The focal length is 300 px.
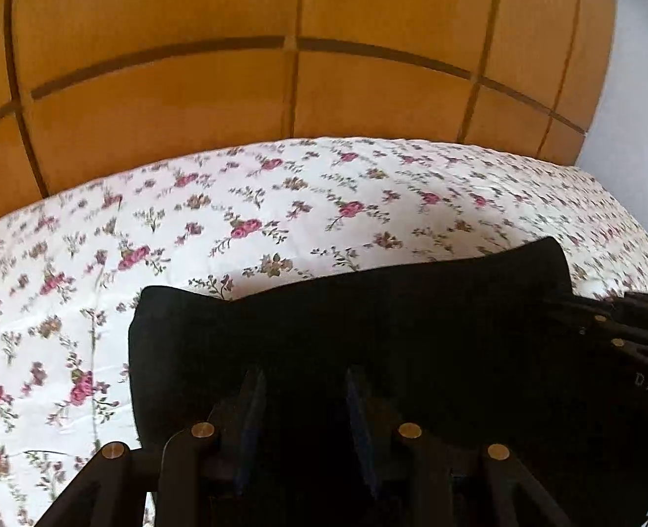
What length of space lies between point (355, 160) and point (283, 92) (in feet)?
0.499

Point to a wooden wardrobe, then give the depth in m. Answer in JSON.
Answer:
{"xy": [291, 95], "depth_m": 0.400}

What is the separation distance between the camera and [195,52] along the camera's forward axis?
0.300 meters

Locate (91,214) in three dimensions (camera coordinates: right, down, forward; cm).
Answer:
(-25.3, -6.1, 26.1)

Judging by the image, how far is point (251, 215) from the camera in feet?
0.893

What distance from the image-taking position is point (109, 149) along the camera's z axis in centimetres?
32.8

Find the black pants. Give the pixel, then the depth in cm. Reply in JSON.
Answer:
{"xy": [360, 322], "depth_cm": 16.9}

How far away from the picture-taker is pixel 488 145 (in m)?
0.622

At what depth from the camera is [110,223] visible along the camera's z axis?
9.83 inches

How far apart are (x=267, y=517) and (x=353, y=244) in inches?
8.28

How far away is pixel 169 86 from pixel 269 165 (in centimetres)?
18.4

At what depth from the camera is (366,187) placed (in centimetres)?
32.7

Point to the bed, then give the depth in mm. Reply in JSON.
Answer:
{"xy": [65, 318], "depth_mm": 169}

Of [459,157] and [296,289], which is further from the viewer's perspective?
[459,157]

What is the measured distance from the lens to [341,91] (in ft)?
1.388

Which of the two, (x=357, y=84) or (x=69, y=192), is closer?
(x=69, y=192)

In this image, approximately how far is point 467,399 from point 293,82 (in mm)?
433

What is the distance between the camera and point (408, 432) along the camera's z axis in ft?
0.240

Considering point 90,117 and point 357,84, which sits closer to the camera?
point 90,117

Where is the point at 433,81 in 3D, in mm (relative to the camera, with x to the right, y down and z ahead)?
(202, -336, 460)
